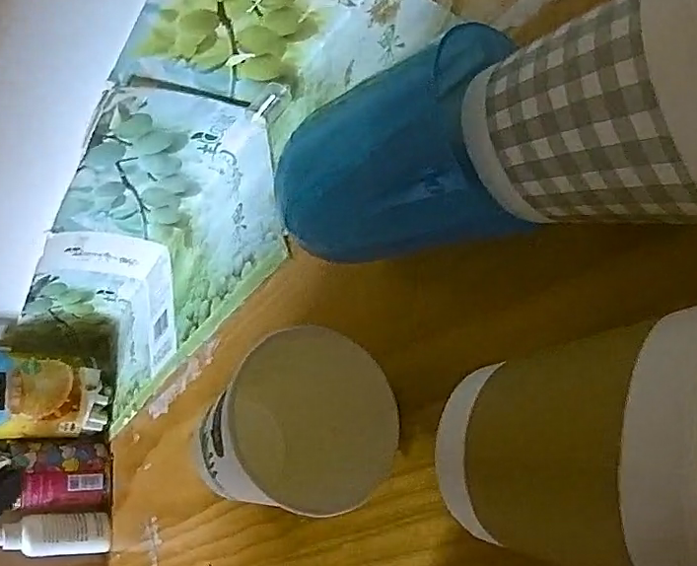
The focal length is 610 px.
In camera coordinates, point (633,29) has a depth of 0.113 m.
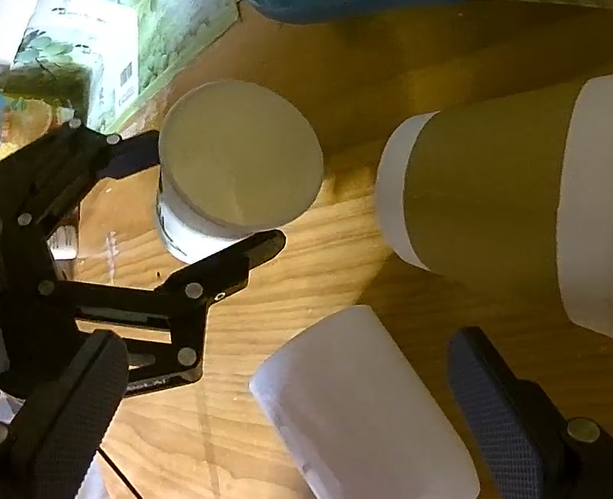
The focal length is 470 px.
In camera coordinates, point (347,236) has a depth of 0.221 m.
